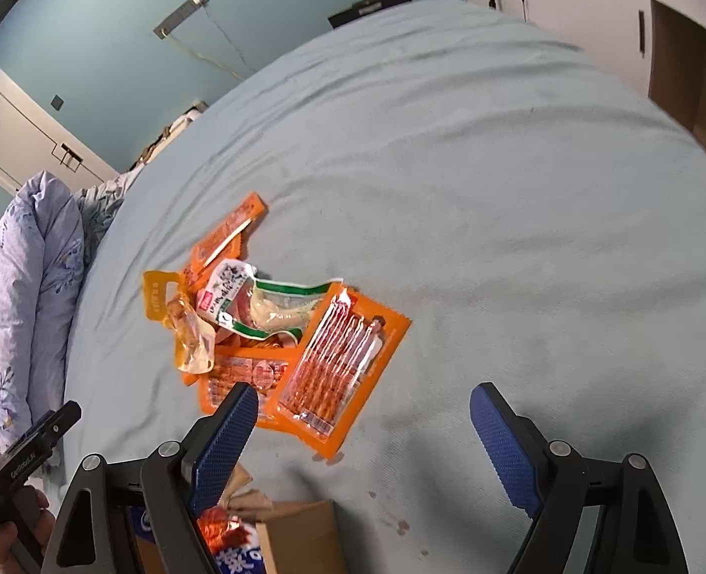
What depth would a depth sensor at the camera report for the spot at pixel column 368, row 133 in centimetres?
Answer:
33.4
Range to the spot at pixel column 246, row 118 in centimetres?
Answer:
54.5
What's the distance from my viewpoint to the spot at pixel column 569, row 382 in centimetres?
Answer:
15.1
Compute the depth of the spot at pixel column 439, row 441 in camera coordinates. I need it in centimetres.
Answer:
17.3
